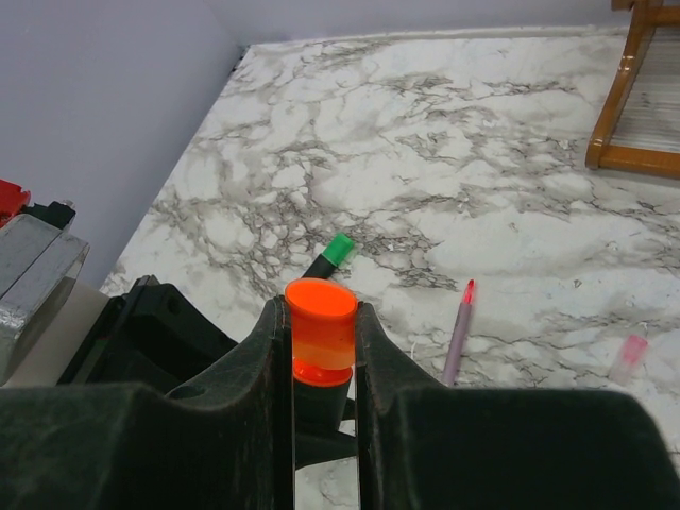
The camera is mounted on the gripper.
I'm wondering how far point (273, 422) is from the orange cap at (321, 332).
It comes to 1.7 inches.
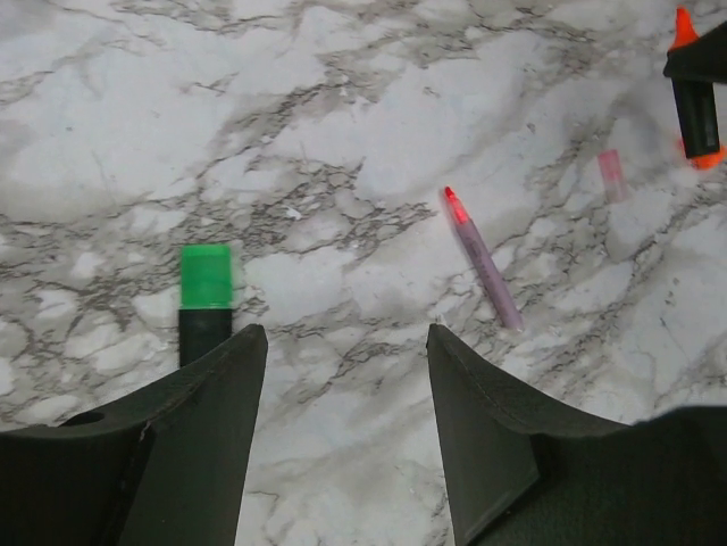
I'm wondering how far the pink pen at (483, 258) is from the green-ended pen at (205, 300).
It comes to 6.7 inches.
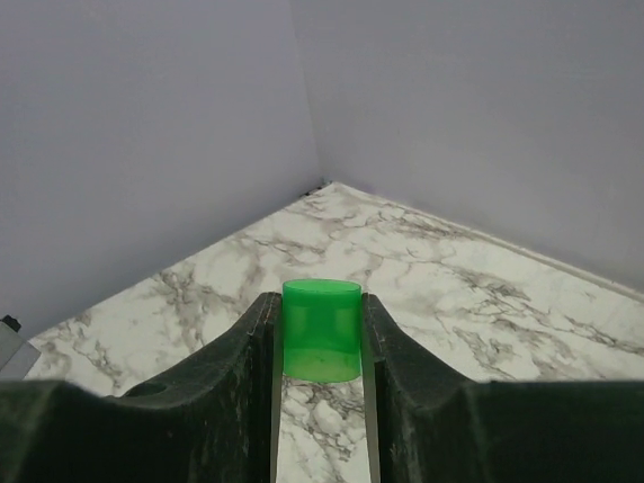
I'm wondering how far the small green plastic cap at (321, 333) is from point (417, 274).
It comes to 18.0 inches.
